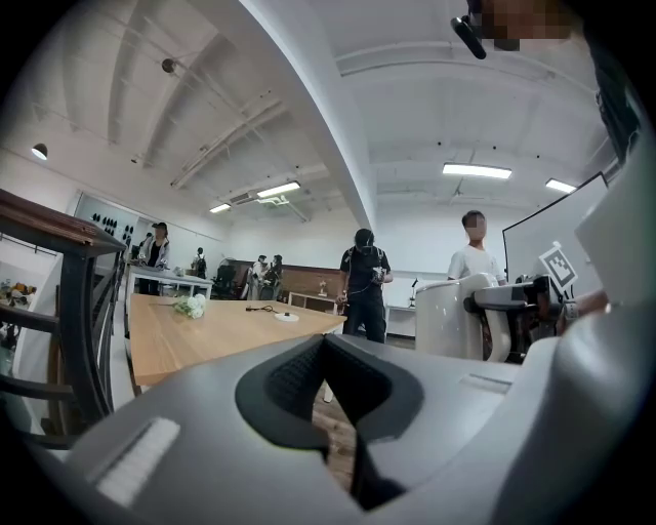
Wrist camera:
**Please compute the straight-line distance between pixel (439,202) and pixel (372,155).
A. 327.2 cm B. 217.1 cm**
B

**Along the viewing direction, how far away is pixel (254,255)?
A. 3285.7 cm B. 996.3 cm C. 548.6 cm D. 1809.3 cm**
C

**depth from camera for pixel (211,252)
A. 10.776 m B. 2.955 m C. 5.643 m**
C

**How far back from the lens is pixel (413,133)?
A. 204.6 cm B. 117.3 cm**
A

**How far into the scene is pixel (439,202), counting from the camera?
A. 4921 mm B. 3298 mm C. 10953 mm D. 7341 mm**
B

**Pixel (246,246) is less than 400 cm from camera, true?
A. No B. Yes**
A

